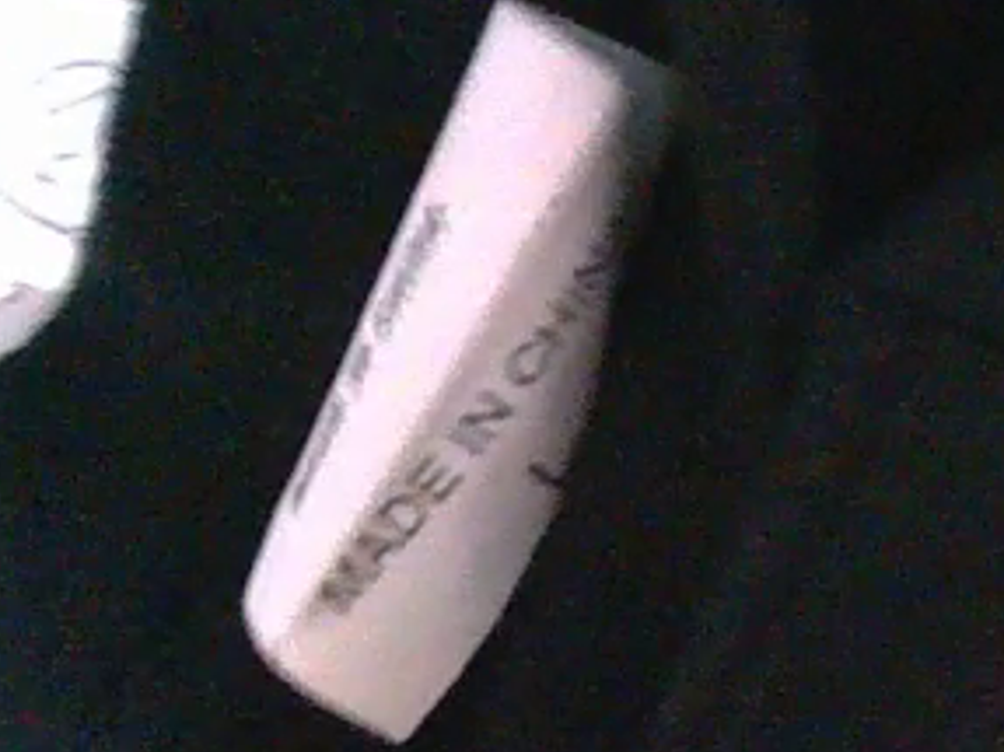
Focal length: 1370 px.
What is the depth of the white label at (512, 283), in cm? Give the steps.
True span ≈ 4.3 cm
Edge pixels: (328, 707), (617, 43)
Span in pixels = √((617 − 328)² + (707 − 43)²) = 724 px
Depth = focal length × true span ÷ span in pixels = 1370 × 4.3 ÷ 724 = 8.1 cm
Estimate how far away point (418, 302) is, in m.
0.078
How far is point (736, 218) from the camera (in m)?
0.078
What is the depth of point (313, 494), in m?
0.081
